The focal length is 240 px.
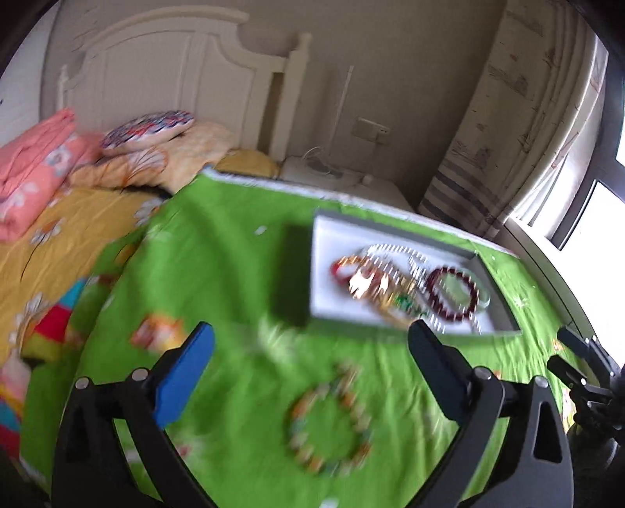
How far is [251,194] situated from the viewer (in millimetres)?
356

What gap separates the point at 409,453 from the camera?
0.129 meters

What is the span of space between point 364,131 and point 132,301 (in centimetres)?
103.2

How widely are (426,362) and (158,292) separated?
21.0cm

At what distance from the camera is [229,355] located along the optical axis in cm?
16.5

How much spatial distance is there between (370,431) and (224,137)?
0.993 m

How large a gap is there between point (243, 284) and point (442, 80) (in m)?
1.145

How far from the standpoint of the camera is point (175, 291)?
0.630 feet

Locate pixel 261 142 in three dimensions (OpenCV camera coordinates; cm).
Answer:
(-21.4, -49.5, 93.2)

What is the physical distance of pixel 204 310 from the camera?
0.188 m

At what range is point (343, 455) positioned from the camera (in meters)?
0.124

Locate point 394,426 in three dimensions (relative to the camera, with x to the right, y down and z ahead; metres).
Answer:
(0.065, 0.132, 0.146)

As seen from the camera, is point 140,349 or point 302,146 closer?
point 140,349

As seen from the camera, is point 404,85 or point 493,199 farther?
point 404,85

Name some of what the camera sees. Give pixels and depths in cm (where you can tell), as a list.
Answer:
- white jewelry tray (324, 250): 28.8 cm
- pearl necklace (390, 250)
- multicolour bead bracelet (332, 426)
- bedside table (351, 183): 89.2 cm
- green cloth (219, 273): 22.1 cm
- dark red bead bracelet (453, 291)

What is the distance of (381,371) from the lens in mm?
184

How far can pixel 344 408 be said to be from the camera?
0.503ft

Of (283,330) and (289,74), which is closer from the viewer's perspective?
(283,330)
